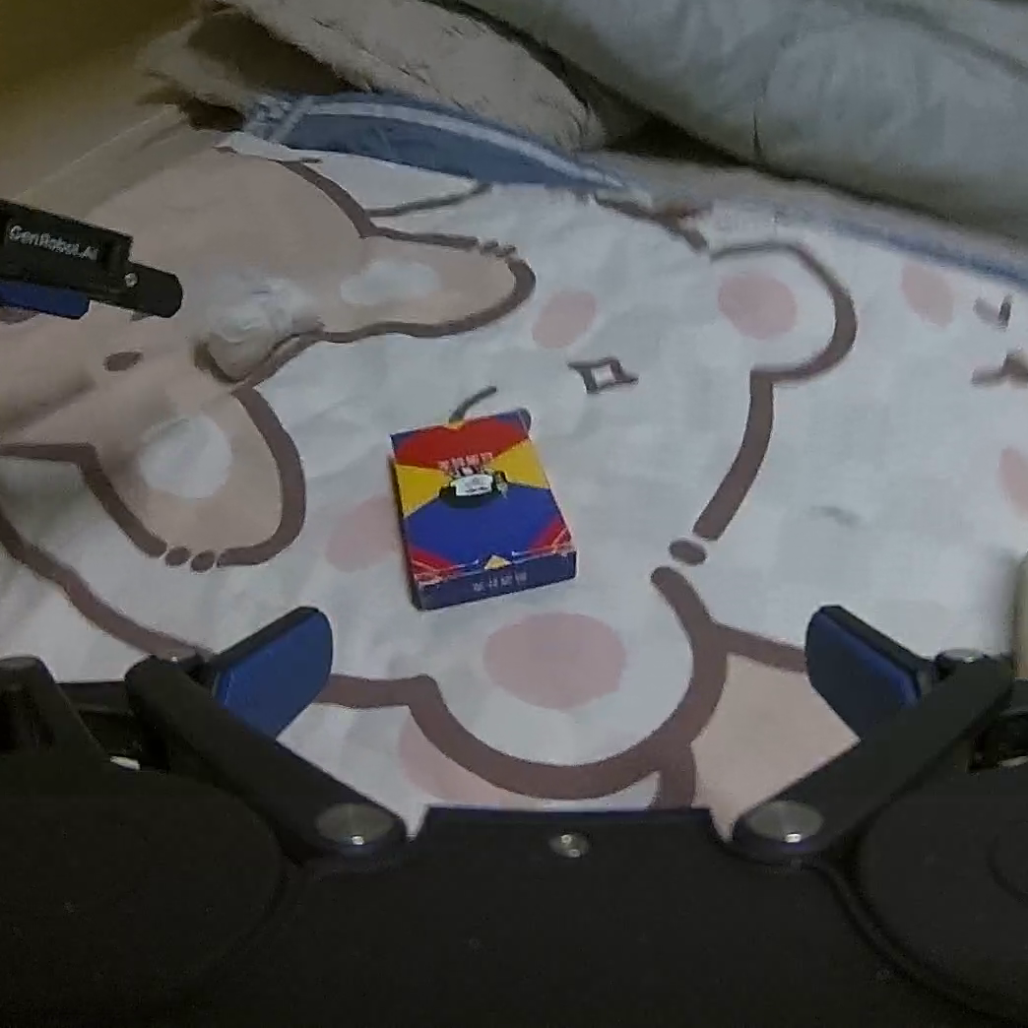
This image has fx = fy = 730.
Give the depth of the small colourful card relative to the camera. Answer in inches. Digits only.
10.7
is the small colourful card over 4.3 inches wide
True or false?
False
